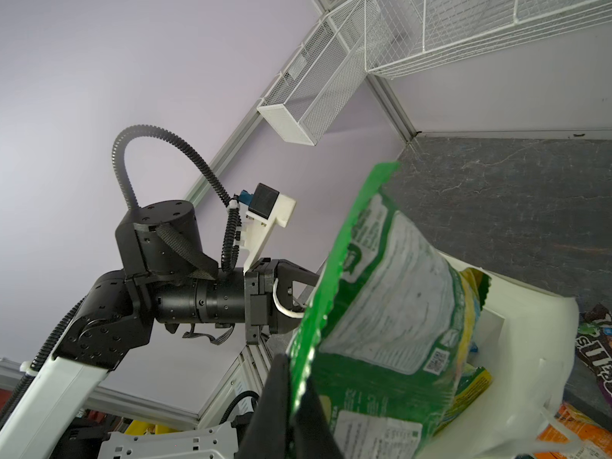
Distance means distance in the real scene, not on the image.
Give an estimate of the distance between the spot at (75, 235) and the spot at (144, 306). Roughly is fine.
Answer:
41 cm
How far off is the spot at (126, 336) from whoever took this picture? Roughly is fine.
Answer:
23 cm
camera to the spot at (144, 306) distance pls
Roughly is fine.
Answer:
24 cm
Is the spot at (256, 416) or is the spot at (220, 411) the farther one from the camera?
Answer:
the spot at (220, 411)
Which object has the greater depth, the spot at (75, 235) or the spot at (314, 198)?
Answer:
the spot at (314, 198)
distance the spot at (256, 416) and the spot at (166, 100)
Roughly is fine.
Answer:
60 cm
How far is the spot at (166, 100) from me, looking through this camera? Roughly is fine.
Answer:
50 cm
